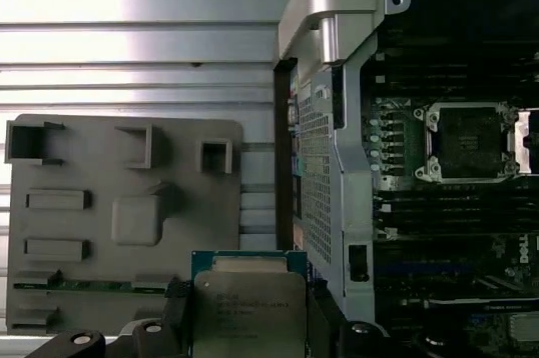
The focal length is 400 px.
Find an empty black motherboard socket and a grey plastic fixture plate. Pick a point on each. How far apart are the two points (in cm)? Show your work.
Empty black motherboard socket: pixel (468, 141), depth ~ 36.5 cm
Grey plastic fixture plate: pixel (127, 228), depth ~ 23.9 cm
Gap across the image ~ 28.8 cm
Depth gap = 36.5 - 23.9 = 12.6 cm
Total distance = sqrt(gap across the image**2 + depth gap**2) = sqrt(28.8**2 + 12.6**2) = 31.4 cm
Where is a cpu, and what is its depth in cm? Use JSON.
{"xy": [246, 320], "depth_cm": 14.8}
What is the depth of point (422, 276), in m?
0.340
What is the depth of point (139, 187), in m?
0.379
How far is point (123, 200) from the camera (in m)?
0.241
